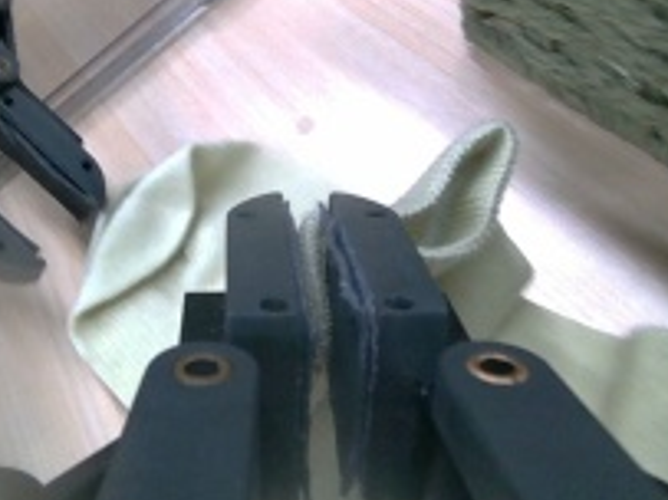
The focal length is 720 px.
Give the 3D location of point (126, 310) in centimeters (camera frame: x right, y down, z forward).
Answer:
(-5.7, 1.7, 19.0)

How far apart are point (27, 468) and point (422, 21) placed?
172 millimetres

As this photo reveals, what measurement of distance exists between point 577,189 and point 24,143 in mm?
142

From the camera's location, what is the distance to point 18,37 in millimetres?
278

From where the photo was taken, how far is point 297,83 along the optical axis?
222 millimetres

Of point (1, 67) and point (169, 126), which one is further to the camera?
point (169, 126)

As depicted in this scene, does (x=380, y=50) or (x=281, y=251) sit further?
(x=380, y=50)

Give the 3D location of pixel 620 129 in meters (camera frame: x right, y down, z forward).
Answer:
(0.067, -0.029, 0.178)

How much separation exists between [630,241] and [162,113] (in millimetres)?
145

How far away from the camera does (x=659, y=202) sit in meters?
0.172

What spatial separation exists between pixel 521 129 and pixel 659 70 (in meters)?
0.042

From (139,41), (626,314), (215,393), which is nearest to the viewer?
(215,393)

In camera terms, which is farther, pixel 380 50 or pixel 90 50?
pixel 90 50

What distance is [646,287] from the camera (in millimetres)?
164

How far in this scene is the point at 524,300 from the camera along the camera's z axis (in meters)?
0.170

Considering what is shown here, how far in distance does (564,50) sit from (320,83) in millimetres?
72

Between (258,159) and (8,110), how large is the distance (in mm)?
70

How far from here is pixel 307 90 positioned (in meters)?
0.219

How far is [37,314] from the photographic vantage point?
0.209 metres

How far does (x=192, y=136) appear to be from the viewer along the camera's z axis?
22.4 centimetres

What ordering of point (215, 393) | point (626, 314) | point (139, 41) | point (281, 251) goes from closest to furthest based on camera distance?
1. point (215, 393)
2. point (281, 251)
3. point (626, 314)
4. point (139, 41)

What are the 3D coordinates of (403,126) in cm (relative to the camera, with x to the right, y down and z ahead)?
(1.9, -3.5, 20.2)

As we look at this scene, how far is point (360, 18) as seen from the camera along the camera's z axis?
227 millimetres
